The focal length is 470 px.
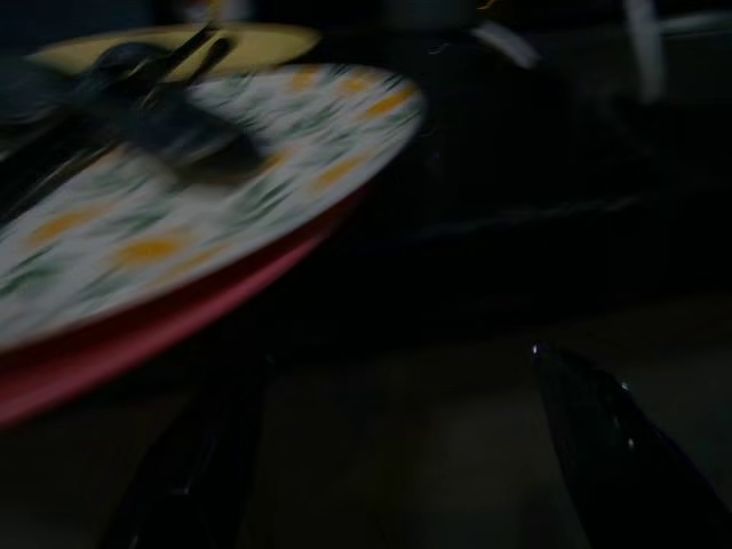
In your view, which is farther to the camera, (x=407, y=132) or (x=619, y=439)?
(x=407, y=132)

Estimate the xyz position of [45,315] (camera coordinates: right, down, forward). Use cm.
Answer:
(-6.4, 0.8, 9.0)

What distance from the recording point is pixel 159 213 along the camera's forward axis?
13.2cm

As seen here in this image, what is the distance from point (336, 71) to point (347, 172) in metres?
0.114

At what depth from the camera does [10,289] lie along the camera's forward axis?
108mm

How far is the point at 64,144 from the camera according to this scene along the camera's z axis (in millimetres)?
175

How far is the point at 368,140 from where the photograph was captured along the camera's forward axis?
5.48 inches

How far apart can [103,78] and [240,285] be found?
0.171 meters

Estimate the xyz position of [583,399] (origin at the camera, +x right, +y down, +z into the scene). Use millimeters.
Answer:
(41, 24, 88)

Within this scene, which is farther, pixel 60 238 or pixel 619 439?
pixel 60 238

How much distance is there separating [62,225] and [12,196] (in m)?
0.045

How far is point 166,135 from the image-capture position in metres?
0.149

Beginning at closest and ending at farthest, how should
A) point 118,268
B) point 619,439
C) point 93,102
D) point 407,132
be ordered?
1. point 619,439
2. point 118,268
3. point 407,132
4. point 93,102

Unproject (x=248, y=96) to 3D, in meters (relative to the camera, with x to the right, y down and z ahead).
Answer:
(-0.056, -0.082, 0.212)

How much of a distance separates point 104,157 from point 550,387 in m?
0.170

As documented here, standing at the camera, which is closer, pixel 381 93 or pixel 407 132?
pixel 407 132

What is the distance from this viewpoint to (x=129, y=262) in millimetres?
106

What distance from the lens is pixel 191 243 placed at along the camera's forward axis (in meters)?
0.109

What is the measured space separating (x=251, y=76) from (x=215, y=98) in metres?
0.026

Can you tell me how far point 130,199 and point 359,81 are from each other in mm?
105

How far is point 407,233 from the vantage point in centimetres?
13.8

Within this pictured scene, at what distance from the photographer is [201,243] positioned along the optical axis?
0.352ft

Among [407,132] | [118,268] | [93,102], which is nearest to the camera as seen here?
[118,268]
